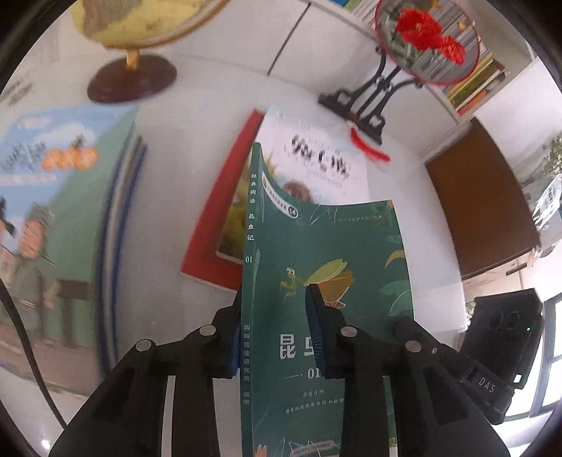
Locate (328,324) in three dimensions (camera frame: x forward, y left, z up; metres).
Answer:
(0.086, -0.021, -0.039)

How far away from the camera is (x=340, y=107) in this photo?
0.356 m

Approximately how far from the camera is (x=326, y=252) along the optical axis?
0.163 m

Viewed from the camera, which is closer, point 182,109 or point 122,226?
point 122,226

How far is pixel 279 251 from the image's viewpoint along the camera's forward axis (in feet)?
0.471

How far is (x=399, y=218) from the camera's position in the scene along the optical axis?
0.314 m

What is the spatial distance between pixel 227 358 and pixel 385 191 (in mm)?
343

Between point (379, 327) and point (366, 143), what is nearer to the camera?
point (379, 327)

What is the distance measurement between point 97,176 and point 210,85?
23.6 centimetres

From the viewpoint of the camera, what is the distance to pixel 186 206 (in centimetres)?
17.4

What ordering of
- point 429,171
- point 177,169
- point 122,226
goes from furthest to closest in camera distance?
point 429,171 → point 177,169 → point 122,226

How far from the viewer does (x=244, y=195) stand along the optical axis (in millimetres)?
188

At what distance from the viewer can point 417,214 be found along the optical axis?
35.4 centimetres

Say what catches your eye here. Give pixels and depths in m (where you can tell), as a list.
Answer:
- red book (211, 246): 0.163 m
- brown cabinet (478, 197)
- white-covered book (309, 165): 0.245 m
- green insect book (337, 267): 0.160 m
- black stand (379, 88): 0.299 m
- globe (134, 42)

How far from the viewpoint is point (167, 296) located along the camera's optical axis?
14.1 cm

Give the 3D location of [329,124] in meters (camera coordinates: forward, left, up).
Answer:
(0.332, -0.088, 0.190)

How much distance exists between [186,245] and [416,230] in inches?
14.16

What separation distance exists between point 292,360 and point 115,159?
0.588 ft
